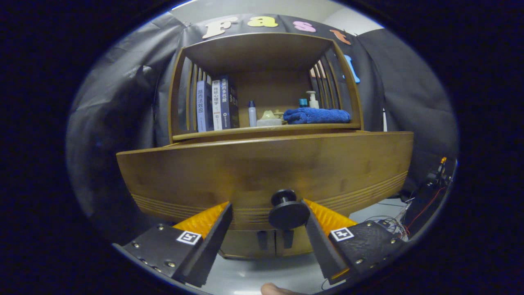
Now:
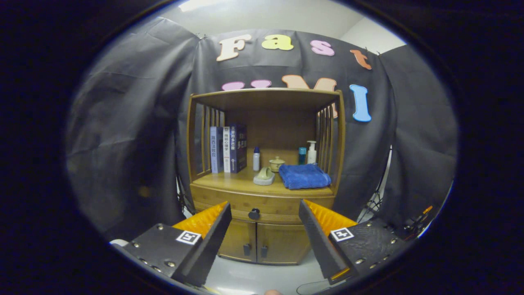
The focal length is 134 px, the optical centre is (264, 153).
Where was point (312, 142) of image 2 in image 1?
[311, 92]
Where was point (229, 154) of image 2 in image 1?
[220, 108]
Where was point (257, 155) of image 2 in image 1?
[252, 109]
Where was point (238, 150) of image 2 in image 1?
[230, 104]
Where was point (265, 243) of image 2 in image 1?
hidden
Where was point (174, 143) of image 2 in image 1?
[153, 116]
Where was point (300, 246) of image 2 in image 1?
hidden
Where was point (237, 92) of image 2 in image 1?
[233, 37]
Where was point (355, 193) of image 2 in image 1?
hidden
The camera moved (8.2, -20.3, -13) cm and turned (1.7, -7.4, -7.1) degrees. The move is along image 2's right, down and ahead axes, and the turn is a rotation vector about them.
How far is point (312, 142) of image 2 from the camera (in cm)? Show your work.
Match in image 1: (311, 92)
Lens distortion: too large to triangulate
Estimated depth: about 63.3 cm
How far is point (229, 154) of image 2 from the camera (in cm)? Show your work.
Match in image 1: (220, 108)
Lens distortion: too large to triangulate
Estimated depth: about 62.1 cm
